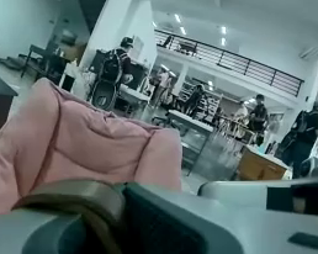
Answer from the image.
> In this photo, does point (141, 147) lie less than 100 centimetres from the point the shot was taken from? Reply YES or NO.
YES
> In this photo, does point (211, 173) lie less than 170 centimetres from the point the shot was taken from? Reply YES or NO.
NO
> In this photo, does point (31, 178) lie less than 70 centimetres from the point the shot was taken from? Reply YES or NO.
YES
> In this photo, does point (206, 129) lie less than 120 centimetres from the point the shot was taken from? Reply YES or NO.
NO
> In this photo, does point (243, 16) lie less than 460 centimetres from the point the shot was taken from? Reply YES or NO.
YES
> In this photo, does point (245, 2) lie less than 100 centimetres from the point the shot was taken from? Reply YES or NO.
NO
